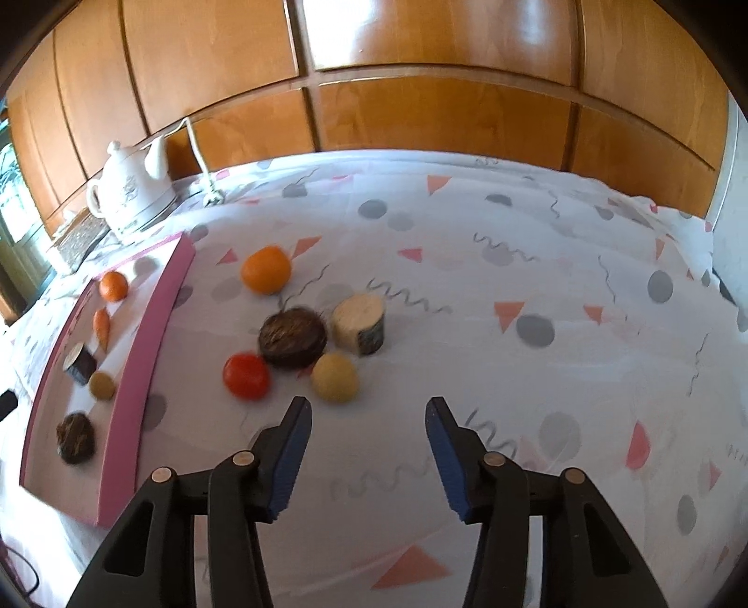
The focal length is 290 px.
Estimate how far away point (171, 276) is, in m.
0.23
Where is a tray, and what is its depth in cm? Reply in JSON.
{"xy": [140, 375], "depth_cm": 15.9}
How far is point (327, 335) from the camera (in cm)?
19.2
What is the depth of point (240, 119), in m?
0.35
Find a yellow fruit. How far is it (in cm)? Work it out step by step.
Pixel: (335, 377)
Edges: (328, 351), (340, 403)
Size in the image = √((340 − 328)² + (403 − 351)²) = 53 px
Physical size ≈ 3.0 cm
Distance from the camera = focal length × physical size / size in the image = 290 × 3.0 / 53 = 16.4 cm
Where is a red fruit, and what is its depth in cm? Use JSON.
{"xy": [247, 375], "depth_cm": 15.4}
